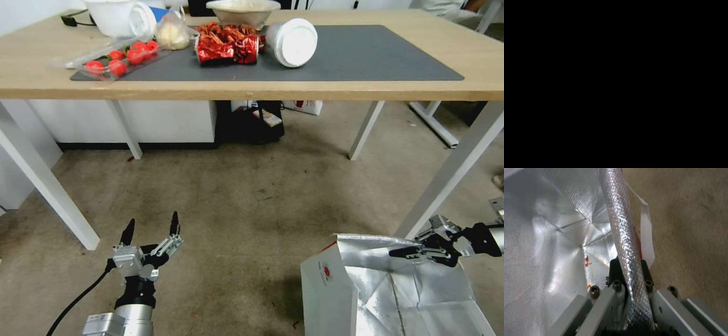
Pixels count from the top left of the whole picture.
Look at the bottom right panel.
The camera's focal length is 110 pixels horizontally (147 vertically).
I'd like the distance from the camera to the spot at (723, 210). Answer in a sentence.
Answer:
It's 0.510 m away.
How far from the camera would you say the spot at (635, 192) is? Tell me briefly.
Answer:
Somewhere near 0.661 m.
For the log: distance between the spot at (723, 210) and the spot at (710, 224)? Tell me briefly.
Answer:
0.087 m
the depth at the spot at (694, 176)? Answer in a sentence.
Answer:
Its depth is about 0.614 m.
Find the depth of the spot at (710, 224). Answer in a sentence.
Answer:
I'd say 0.498 m.
Estimate how far from the lens the spot at (678, 216) is. Tell me briefly.
Answer:
0.546 m, roughly.
How far is the spot at (635, 192) located from the spot at (705, 205)? Answer in a sentence.
Answer:
That's roughly 0.355 m.
Depth of the spot at (705, 205) from the viewer? Tell me briefly.
Answer:
Depth: 0.538 m.
